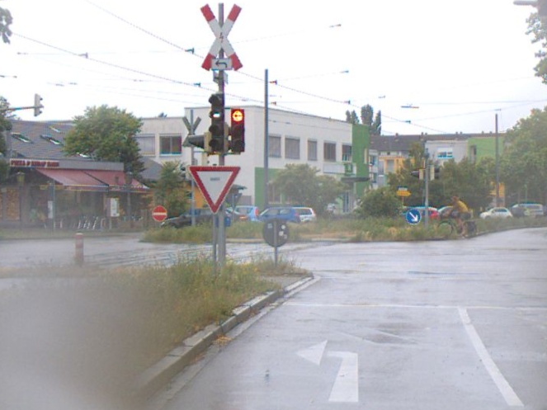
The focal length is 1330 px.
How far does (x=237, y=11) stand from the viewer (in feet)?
85.6

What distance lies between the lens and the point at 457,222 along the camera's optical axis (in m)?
57.9

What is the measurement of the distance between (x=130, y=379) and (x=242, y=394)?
1030cm

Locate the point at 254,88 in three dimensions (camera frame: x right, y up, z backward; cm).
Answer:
(-37, 218, -2617)

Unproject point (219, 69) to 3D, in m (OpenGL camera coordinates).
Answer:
(-1.05, 2.51, -26.10)

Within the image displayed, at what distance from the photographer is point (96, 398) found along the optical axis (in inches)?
388

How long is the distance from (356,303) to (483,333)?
15.5 ft

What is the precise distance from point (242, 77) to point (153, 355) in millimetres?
14022

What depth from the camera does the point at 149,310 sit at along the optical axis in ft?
53.7

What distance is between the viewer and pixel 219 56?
26110mm

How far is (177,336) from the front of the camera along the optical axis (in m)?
14.0

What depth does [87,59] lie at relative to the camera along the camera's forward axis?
21.0m

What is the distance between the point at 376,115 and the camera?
830 inches

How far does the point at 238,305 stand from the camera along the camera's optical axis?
731 inches

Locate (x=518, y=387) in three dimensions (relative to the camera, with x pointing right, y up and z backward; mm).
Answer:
(2141, -1521, -11582)
